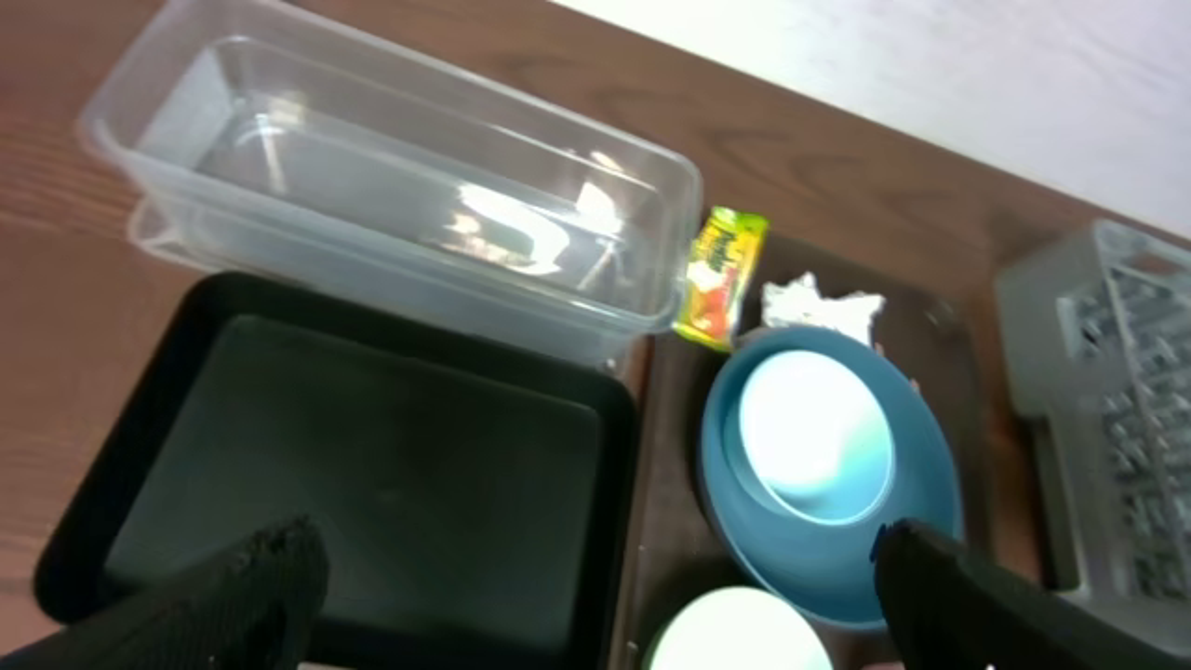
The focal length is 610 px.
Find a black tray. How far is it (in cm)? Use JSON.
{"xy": [324, 410], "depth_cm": 36.3}
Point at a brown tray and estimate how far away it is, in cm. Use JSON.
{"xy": [680, 566], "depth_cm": 39.2}
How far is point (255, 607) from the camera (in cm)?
7.7
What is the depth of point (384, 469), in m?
0.36
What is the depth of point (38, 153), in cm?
37.4
